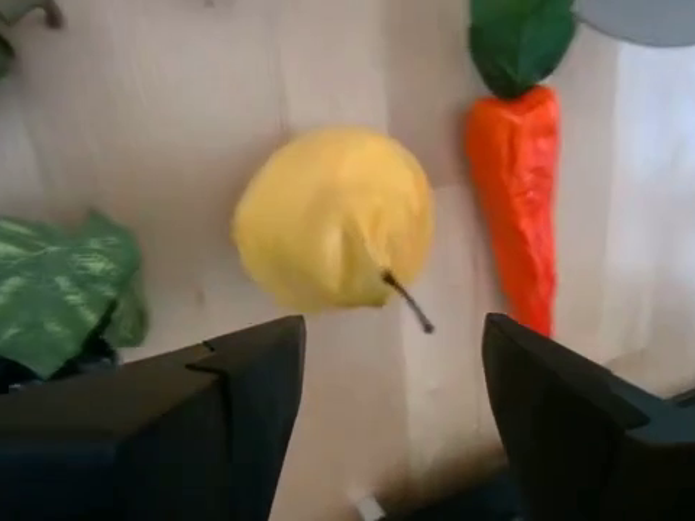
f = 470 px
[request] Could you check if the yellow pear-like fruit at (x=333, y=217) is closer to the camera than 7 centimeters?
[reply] No
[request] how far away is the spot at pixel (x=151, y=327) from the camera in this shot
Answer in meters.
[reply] 0.208 meters, roughly.
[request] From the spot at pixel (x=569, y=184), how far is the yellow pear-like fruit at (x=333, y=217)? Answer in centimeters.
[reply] Approximately 18.5 centimeters.
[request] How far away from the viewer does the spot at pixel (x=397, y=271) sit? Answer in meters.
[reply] 0.152 meters from the camera.
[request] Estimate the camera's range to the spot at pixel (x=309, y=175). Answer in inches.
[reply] The depth is 6.3 inches.
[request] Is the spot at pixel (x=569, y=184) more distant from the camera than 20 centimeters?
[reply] Yes
